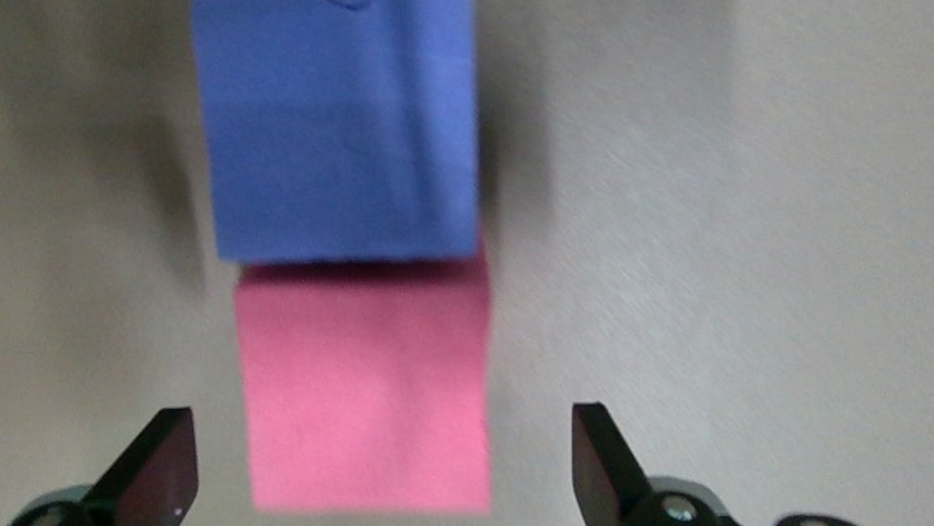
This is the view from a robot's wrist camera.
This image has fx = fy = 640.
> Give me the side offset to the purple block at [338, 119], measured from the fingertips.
Estimate: 0.8 cm to the left.
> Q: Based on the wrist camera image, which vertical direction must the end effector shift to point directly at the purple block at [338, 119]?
Move the hand up.
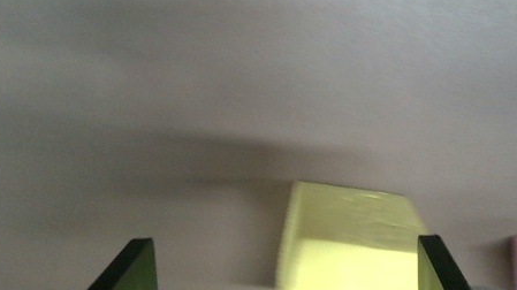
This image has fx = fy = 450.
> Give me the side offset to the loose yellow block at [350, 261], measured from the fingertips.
Estimate: 2.5 cm to the right.
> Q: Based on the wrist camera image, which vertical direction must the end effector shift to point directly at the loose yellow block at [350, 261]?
Move the hand down.
